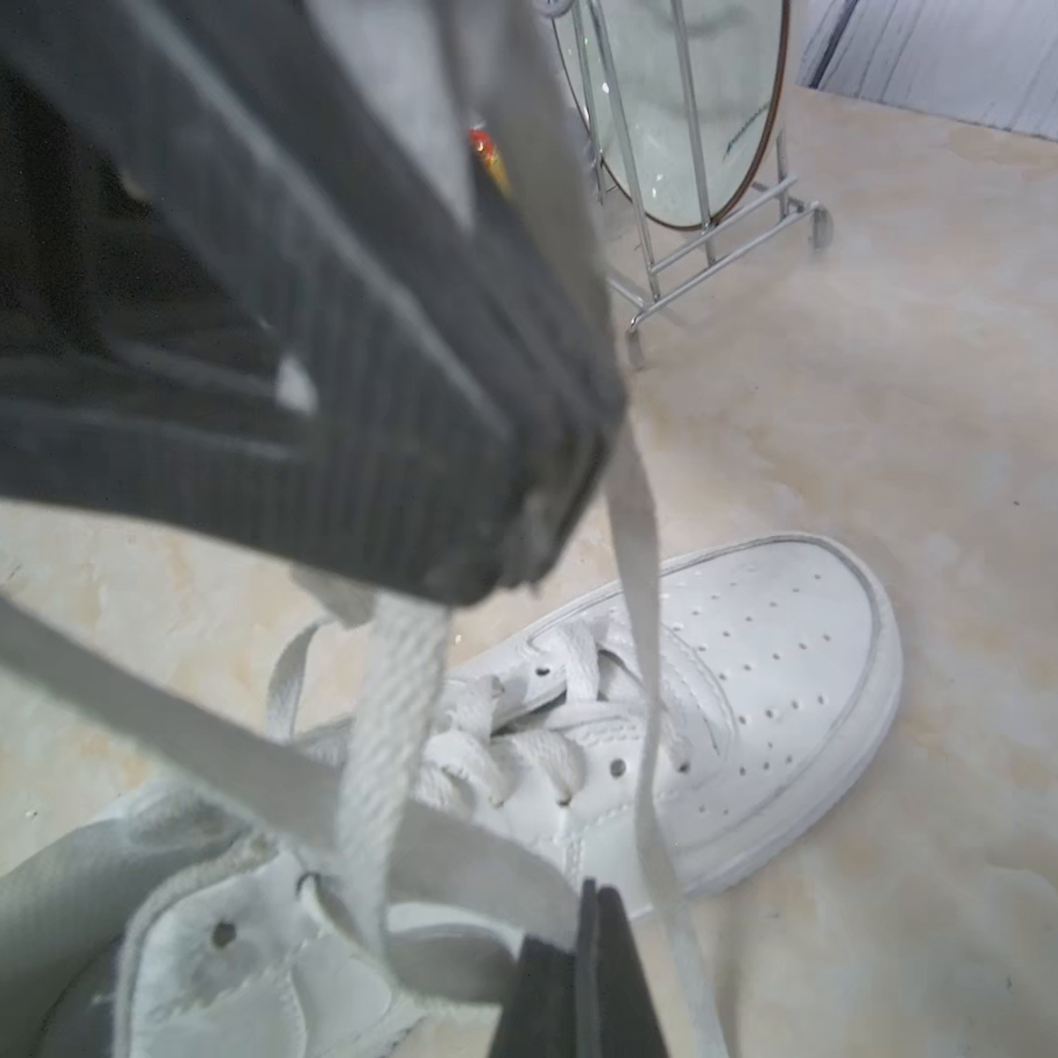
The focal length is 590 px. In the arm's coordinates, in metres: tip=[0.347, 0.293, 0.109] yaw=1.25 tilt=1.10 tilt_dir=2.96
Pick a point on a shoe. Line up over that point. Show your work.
Shoe: at (770, 659)
Spot straight below the gripper: (659, 952)
Gap right in the image ~ 0.039 m
Gap up in the image ~ 0.055 m
Image right, in the arm's axes = (cos(yaw), sin(yaw)) = (cos(1.25), sin(1.25)) = (0.315, 0.949)
Image up, in the arm's axes = (-sin(yaw), cos(yaw)) = (-0.949, 0.315)
Move = gap right * image right + gap up * image up = 0.039 * (0.315, 0.949) + 0.055 * (-0.949, 0.315) = (-0.040, 0.054) m
Target = tip + move = (0.347, 0.293) + (-0.040, 0.054) = (0.307, 0.347) m
Distance to move = sqrt((-0.040)**2 + 0.054**2) = 0.067 m
Already lined up (within 0.02 m)? 0.067 >= 0.02, so no
